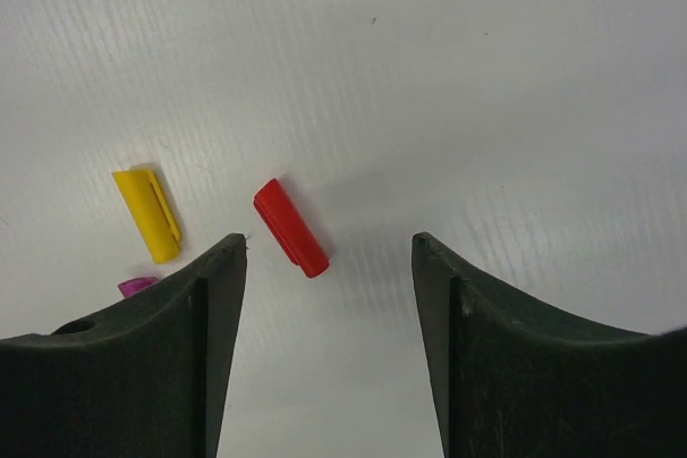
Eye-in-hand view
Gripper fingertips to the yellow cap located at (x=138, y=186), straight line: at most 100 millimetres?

yes

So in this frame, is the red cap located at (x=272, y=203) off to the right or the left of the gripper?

left

